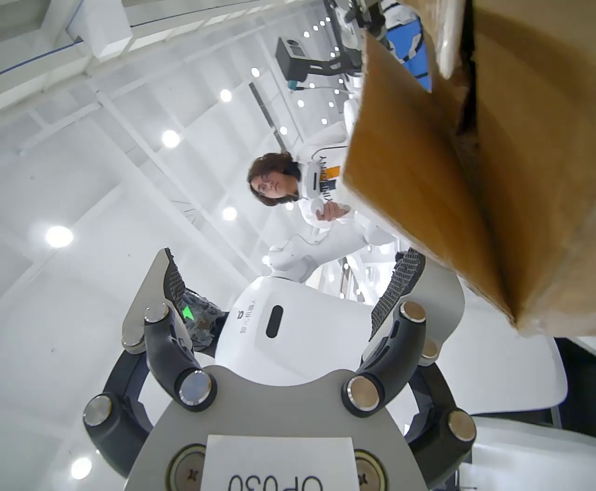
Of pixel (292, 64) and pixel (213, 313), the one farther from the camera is pixel (213, 313).
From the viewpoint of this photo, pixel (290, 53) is 30 cm away.
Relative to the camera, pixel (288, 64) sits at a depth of 30 cm.
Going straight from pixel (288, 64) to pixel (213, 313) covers 59 cm.
